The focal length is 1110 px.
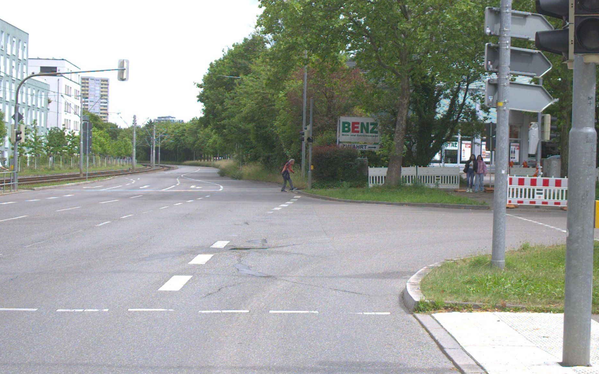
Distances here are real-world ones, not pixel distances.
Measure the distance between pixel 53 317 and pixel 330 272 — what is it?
5079 millimetres

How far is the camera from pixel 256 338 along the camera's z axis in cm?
965

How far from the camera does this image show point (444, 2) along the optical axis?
129 ft

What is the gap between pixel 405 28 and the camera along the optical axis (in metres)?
48.1

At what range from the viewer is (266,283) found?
1374 centimetres

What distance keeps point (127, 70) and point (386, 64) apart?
12.3 m

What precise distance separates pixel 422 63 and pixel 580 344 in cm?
3579

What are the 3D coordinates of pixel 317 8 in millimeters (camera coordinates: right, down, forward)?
(706, -6877, 42736)

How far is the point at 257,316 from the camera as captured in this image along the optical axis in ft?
35.8

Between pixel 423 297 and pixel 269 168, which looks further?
pixel 269 168

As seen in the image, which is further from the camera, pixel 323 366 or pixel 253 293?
pixel 253 293

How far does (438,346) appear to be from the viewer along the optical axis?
367 inches

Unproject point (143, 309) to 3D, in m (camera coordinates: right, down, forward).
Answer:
(-1.58, 1.23, 11.20)

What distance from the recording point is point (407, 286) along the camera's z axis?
13534 mm

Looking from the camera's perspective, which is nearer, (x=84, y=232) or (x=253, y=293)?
(x=253, y=293)

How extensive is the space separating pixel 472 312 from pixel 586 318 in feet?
3.61

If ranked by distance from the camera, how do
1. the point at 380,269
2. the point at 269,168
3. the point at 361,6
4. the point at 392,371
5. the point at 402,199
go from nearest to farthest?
the point at 392,371
the point at 380,269
the point at 402,199
the point at 361,6
the point at 269,168

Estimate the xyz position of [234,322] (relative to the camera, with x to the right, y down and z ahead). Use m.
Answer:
(-0.62, 1.28, 10.47)

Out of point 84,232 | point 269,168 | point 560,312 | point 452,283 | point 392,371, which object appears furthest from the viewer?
point 269,168

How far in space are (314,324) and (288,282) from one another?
323 cm

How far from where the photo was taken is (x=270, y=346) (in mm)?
9261

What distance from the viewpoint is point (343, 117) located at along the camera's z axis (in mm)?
59542

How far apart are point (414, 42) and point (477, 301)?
34.8 m
